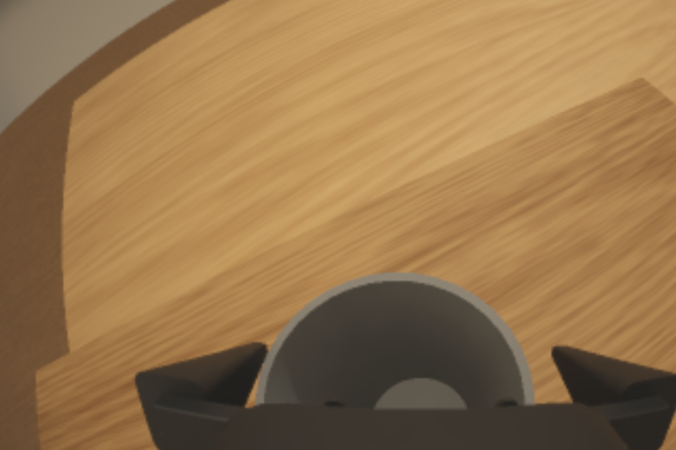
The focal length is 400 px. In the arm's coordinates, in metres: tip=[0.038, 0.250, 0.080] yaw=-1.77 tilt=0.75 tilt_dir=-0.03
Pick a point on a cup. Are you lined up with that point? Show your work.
Cup: pixel (396, 349)
Where the gripper would land if lowered straight down: (430, 395)
Error right in the picture ≈ -0.013 m
Error up in the picture ≈ 0.015 m
Picture right, in the arm's axes = (cos(yaw), sin(yaw)) = (cos(-1.77), sin(-1.77)) = (-0.198, -0.980)
Picture up, in the arm's axes = (-sin(yaw), cos(yaw)) = (0.980, -0.198)
Move = error right × picture right + error up × picture up = -0.013 × (-0.198, -0.980) + 0.015 × (0.980, -0.198) = (0.017, 0.010) m
Target = tip + move = (0.038, 0.250) + (0.017, 0.010) = (0.055, 0.260) m
Length of the move = √(0.017² + 0.010²) = 0.01972 m
Lined up (within 0.02 m)? 0.01972 < 0.02, so yes
